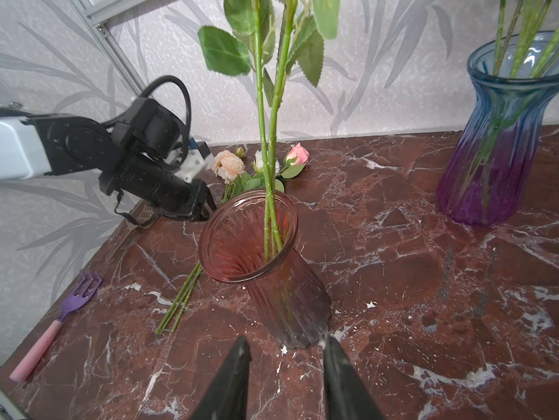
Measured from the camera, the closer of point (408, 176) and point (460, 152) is point (460, 152).
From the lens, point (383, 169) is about 20.0 inches away.
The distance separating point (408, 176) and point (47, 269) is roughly 35.1 inches.
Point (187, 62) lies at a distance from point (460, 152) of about 27.0 inches.
